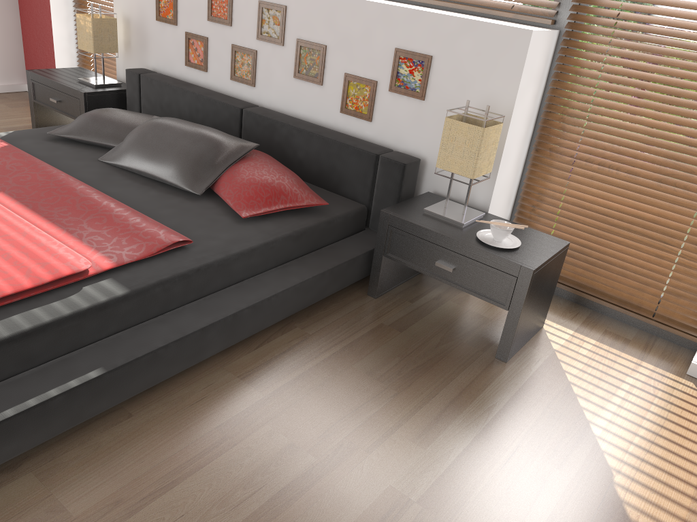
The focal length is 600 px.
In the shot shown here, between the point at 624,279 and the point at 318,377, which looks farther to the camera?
the point at 624,279

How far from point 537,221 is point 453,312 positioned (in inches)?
25.1

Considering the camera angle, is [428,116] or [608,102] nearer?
[608,102]

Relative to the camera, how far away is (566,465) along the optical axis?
6.37 feet

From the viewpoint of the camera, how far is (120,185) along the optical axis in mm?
2769

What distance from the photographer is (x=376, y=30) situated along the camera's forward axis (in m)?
2.86

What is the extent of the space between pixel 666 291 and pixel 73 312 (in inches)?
93.4

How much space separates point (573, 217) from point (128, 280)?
6.47 feet

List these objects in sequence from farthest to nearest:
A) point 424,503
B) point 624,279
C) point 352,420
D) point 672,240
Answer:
point 624,279 → point 672,240 → point 352,420 → point 424,503

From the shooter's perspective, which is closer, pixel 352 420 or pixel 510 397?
pixel 352 420

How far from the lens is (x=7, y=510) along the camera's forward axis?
1.54 m

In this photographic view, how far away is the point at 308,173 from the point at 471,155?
100 centimetres

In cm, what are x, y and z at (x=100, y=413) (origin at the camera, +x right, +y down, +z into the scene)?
(-78, 48, 189)

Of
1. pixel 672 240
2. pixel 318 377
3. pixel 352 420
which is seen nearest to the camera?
pixel 352 420

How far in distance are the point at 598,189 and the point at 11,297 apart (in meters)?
2.34

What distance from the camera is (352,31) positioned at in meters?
2.94

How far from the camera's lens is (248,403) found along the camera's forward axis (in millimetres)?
2018

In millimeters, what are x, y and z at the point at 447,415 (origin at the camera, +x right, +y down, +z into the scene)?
(342, 535, 2087)

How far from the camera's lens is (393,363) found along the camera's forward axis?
7.61 feet

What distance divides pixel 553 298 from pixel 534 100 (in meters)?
0.96

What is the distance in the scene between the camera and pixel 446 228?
8.19ft

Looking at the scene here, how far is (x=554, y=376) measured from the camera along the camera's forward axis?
2.38m

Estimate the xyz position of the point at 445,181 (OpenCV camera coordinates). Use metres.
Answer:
(0.46, -0.38, 2.86)
